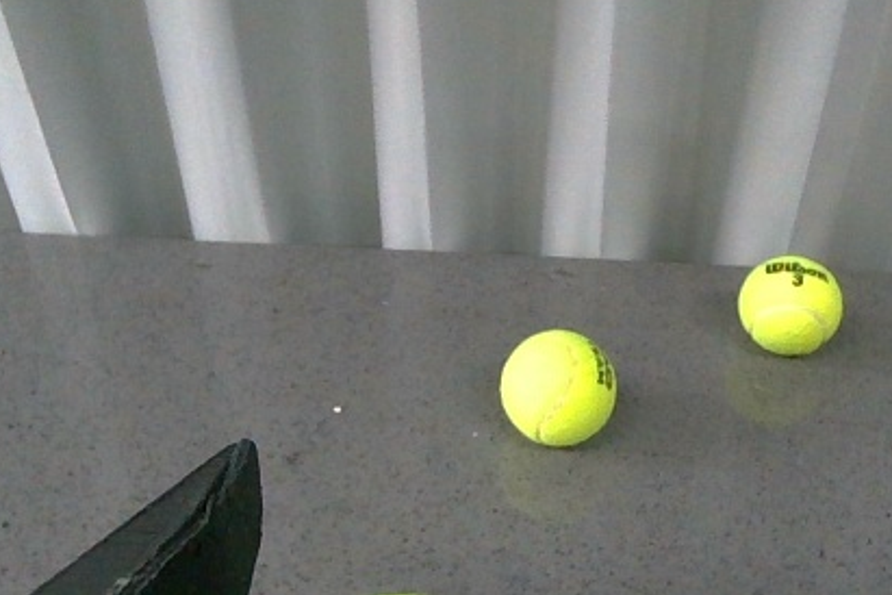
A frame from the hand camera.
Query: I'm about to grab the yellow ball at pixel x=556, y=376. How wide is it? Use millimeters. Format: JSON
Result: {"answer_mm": 67}
